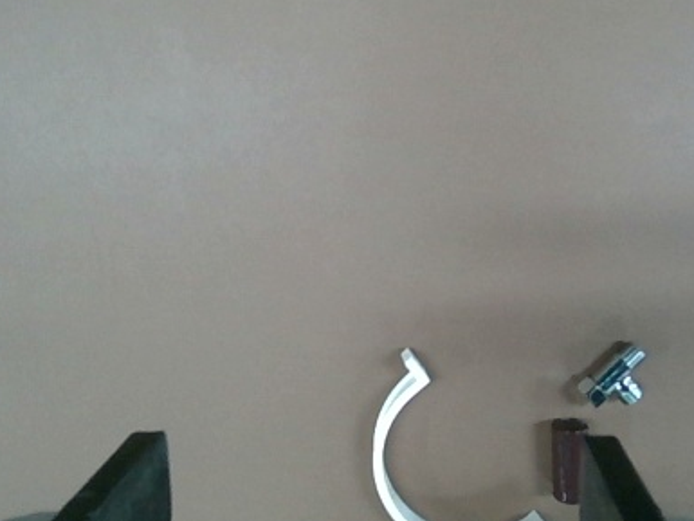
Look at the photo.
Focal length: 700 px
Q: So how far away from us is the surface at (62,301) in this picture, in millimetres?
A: Maybe 574 mm.
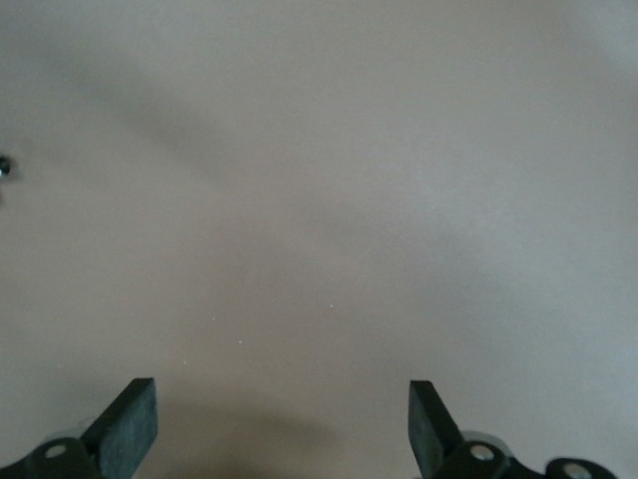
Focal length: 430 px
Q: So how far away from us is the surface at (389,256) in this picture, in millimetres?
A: Maybe 399 mm.
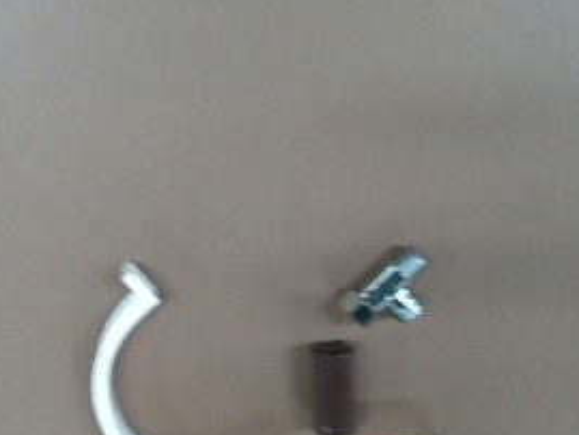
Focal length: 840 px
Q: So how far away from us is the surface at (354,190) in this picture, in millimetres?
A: Maybe 547 mm.
